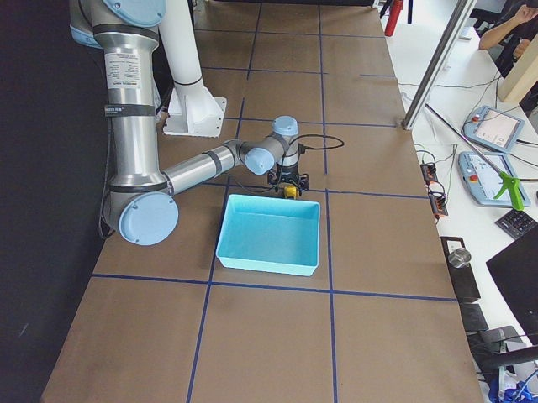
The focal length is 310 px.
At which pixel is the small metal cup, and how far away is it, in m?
(460, 257), 1.091 m
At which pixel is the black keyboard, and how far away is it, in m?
(516, 222), 1.263 m
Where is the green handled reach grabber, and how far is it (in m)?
(513, 183), 1.231 m
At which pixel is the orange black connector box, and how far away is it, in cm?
(429, 170), 138.2 cm
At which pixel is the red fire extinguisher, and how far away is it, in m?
(395, 12), 2.004 m
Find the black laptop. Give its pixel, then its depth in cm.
(514, 269), 89.6 cm
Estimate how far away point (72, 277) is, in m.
1.10
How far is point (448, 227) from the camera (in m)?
1.26
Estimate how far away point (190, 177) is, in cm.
85.5
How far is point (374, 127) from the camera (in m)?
1.45
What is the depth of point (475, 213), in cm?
130.1
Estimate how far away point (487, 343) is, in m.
1.00
